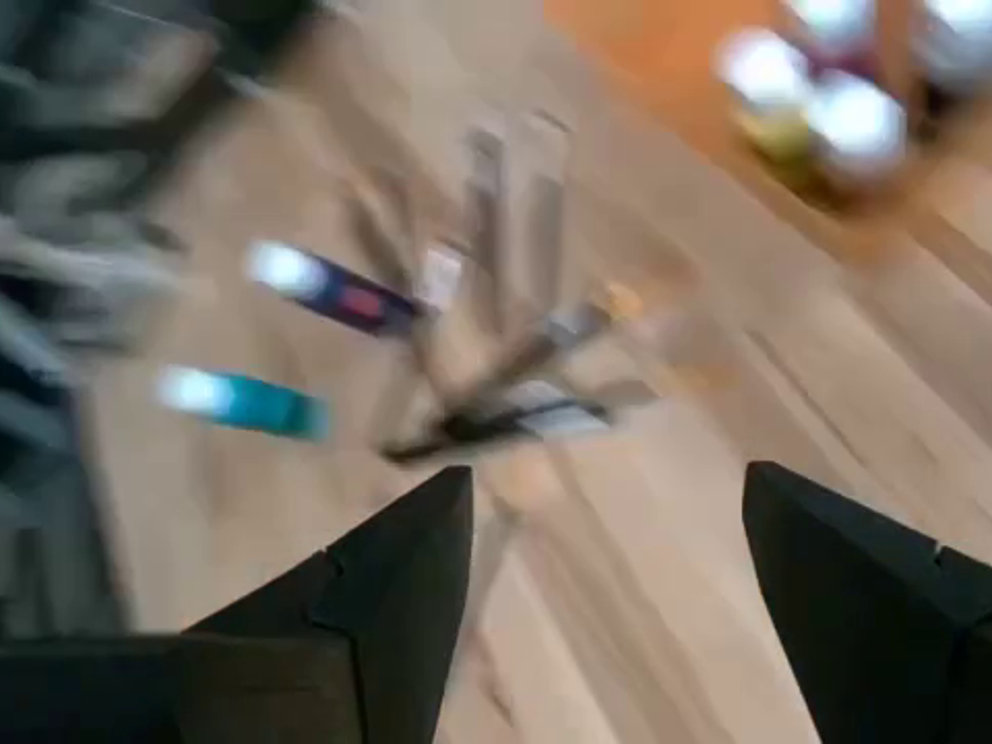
In the photo, the white cap @ (284, 267) is found to the left of the gripper.
Relative to the camera, the white cap @ (284, 267) sits at a depth of 38.4 cm.
